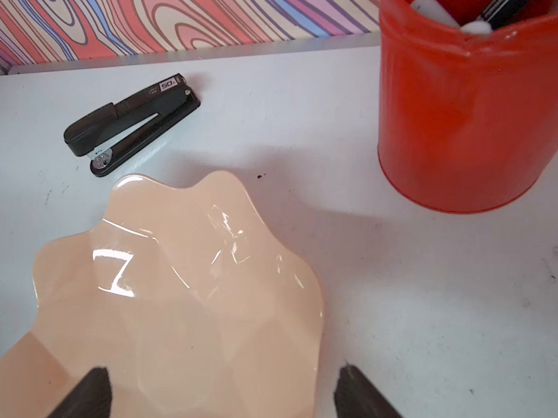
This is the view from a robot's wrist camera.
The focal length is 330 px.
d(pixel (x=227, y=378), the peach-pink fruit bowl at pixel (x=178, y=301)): 0.073 metres
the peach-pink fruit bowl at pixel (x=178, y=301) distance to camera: 0.277 metres
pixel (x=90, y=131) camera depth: 0.321 metres
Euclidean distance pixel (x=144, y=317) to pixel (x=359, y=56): 0.310 metres
